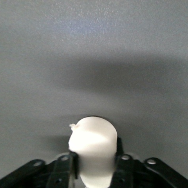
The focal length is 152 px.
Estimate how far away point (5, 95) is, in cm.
14.4
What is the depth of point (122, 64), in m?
0.132
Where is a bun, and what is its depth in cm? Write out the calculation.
Position in the image: (94, 137)
Opposite edges: (71, 151), (115, 153)
Span in pixels = sqrt((115 - 71)**2 + (153 - 151)**2) = 44 px
Real span ~ 3.8 cm
Depth = focal length * real span / span in pixels = 152 * 3.8 / 44 = 13.1 cm
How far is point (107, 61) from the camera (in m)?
0.131
